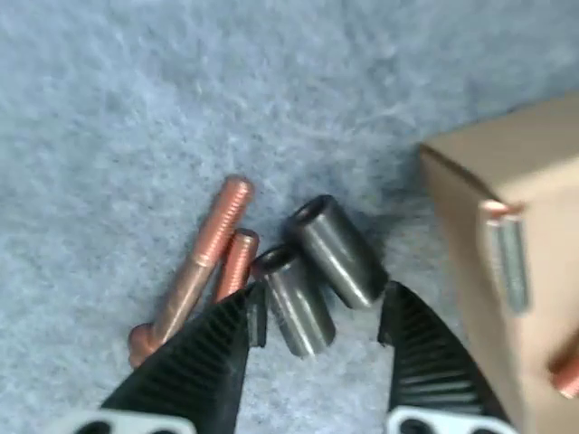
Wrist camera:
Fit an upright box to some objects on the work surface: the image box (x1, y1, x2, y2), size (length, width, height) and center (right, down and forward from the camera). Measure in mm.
- dark metal cylinder: [286, 195, 388, 309]; [35, 17, 16]; [16, 10, 128] mm

